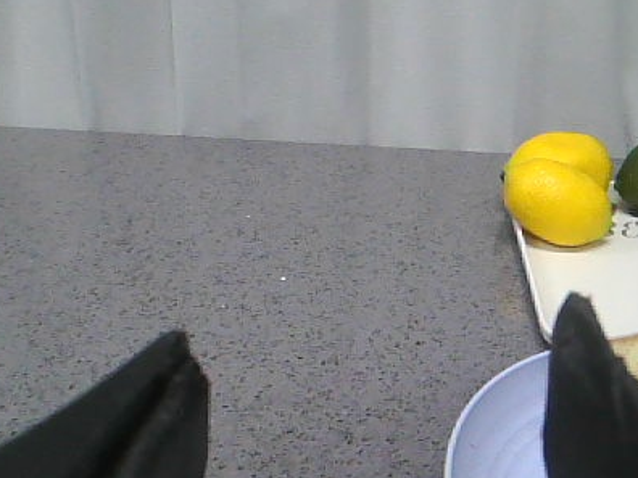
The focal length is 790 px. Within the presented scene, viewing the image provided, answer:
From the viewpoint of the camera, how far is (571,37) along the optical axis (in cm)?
69.7

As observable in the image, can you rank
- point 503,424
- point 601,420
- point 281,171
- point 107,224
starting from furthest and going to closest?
point 281,171 > point 107,224 > point 503,424 > point 601,420

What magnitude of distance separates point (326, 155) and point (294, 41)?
10.8 cm

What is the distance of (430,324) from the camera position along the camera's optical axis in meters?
0.469

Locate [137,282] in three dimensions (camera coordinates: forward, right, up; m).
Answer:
(0.518, -0.114, -0.027)

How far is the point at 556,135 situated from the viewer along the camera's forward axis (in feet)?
1.969

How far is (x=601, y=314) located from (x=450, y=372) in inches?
4.54

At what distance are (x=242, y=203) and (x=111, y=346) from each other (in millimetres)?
209

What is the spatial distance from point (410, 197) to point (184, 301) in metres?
0.233

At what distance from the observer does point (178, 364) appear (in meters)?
0.103

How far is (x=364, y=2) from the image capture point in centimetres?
70.3

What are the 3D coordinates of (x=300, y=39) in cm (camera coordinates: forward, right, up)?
(72.2, -1.7, 18.3)

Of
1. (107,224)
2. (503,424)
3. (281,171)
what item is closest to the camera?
(503,424)

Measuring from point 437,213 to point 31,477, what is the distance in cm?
55.8

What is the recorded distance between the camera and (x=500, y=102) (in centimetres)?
73.2

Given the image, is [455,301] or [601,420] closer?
[601,420]

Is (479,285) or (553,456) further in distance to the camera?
(479,285)

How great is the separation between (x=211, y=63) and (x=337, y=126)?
0.425ft

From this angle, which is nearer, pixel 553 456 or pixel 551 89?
pixel 553 456

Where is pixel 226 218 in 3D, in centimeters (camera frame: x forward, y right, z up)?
(60.9, -7.0, 1.6)

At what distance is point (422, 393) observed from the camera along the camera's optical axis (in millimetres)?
408

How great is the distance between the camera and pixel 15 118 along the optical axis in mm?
790

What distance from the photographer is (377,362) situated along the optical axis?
0.434 meters
